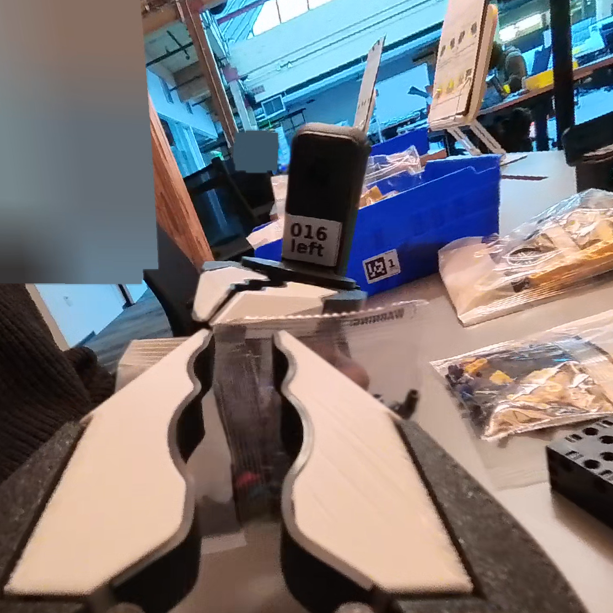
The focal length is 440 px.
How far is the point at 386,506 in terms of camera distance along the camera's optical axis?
0.242 feet

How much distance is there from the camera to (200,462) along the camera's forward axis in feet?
0.470

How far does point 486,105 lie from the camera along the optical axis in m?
4.598

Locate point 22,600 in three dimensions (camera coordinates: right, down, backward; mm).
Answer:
(-40, 41, -51)

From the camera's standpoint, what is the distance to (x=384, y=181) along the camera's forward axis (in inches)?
28.40

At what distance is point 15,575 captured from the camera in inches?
2.13

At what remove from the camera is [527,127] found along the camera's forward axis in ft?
15.151

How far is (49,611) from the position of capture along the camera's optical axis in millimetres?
50

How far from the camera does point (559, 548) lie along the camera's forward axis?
0.600 ft

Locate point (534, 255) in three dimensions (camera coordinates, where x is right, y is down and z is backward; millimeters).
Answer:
(198, -37, -440)

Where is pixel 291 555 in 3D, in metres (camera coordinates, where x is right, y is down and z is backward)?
(-0.003, 0.042, -0.068)

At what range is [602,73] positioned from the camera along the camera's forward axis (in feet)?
9.653

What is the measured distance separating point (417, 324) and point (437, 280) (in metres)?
0.119
